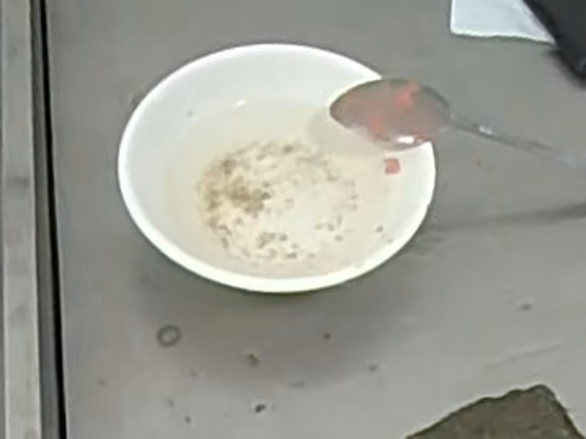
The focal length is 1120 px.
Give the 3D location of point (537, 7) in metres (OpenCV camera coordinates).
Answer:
(0.143, -0.124, 0.658)

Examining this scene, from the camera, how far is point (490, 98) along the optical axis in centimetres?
61.2

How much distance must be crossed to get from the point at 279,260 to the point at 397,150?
7.8 cm

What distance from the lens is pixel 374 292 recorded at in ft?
1.783

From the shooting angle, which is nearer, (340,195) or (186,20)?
(340,195)

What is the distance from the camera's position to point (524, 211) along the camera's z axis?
56.7 centimetres

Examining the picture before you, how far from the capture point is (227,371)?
51.7 cm

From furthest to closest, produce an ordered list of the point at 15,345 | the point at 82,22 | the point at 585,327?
1. the point at 82,22
2. the point at 585,327
3. the point at 15,345

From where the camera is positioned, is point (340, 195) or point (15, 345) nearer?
point (15, 345)

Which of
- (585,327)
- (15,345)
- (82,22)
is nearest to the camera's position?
(15,345)

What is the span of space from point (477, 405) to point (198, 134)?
19.1 centimetres

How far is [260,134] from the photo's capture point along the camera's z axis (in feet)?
1.878

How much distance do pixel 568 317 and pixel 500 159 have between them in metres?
0.089

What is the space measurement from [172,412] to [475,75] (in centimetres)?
25.8

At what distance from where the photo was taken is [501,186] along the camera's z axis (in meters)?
0.569

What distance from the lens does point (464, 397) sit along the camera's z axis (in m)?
0.511

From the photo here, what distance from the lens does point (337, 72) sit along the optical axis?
572mm

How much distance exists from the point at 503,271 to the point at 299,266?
0.102 m

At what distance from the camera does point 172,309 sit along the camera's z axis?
53.6cm

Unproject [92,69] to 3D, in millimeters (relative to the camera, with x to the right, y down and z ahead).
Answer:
(-112, -83, 631)

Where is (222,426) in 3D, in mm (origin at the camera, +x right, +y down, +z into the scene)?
(-32, 94, 500)

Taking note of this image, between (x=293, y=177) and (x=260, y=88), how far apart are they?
4.7 centimetres
